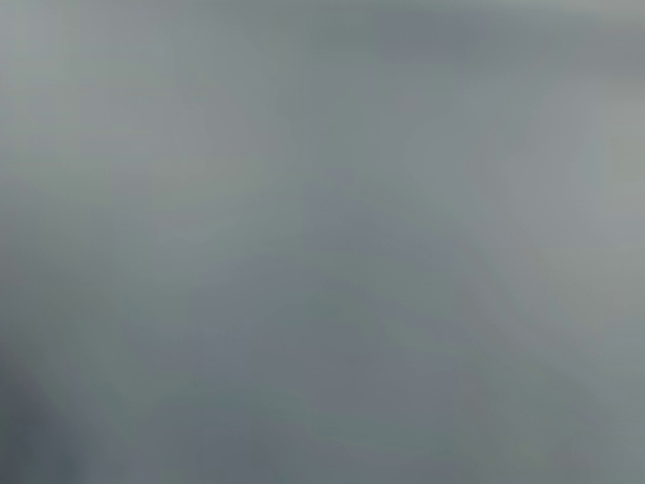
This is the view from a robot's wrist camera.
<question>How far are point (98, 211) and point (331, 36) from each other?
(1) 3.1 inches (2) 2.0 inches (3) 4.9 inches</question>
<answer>3</answer>
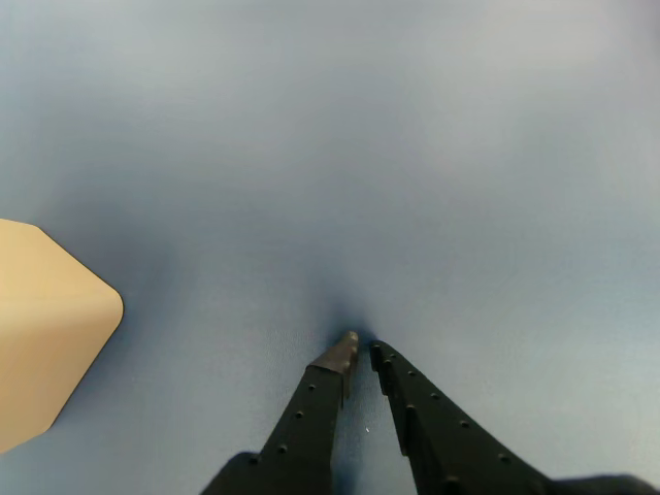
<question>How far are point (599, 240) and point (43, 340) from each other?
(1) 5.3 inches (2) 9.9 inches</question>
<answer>2</answer>
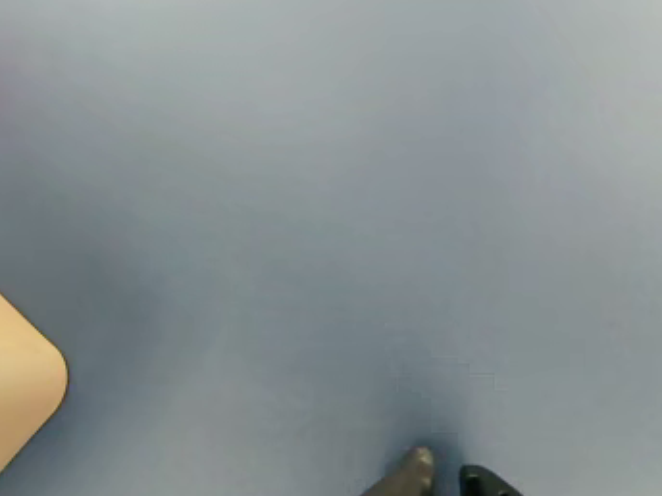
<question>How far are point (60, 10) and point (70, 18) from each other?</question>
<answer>0.2 inches.</answer>
